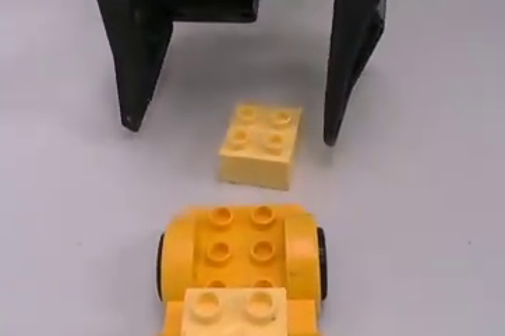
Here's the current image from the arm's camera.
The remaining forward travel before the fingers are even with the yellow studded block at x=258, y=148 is 14.1 centimeters.
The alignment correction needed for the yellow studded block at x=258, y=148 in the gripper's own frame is 0.3 centimeters right and 5.2 centimeters down.
